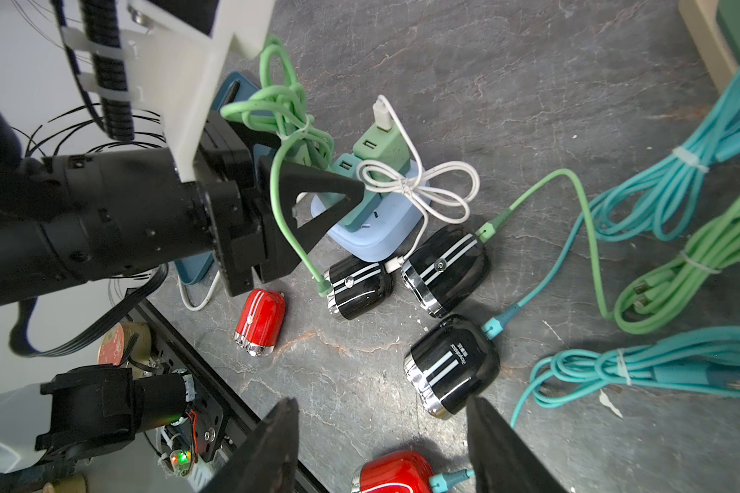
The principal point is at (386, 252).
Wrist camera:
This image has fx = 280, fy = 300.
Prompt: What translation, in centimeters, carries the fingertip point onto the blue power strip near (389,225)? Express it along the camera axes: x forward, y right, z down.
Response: (14.7, 0.6, -7.1)

